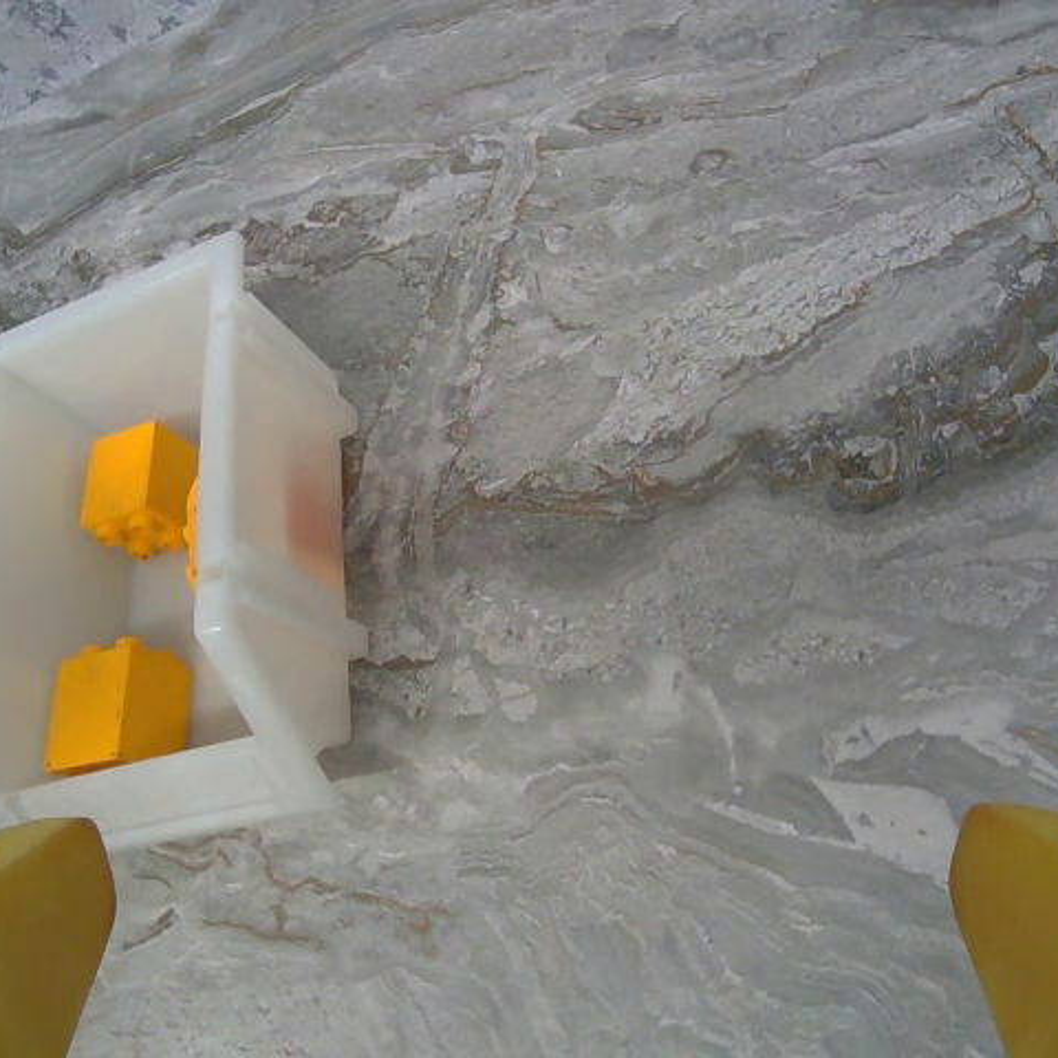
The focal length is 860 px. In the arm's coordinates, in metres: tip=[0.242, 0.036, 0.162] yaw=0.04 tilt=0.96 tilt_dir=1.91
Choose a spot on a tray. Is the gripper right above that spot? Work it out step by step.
Tray: at (267, 508)
Where the gripper would land: (762, 904)
Error right in the image: about -0.123 m
Error up in the image: about 0.113 m
Image right, in the arm's axes = (cos(yaw), sin(yaw)) = (cos(0.04), sin(0.04)) = (0.999, 0.040)
Image up, in the arm's axes = (-sin(yaw), cos(yaw)) = (-0.040, 0.999)
Move = error right * image right + error up * image up = -0.123 * (0.999, 0.040) + 0.113 * (-0.040, 0.999) = (-0.127, 0.108) m
New position = tip + move = (0.242, 0.036) + (-0.127, 0.108) = (0.115, 0.144) m
Distance to move = sqrt((-0.127)^2 + 0.108^2) = 0.167 m
Lined up (within 0.02 m)? 0.167 >= 0.02, so no
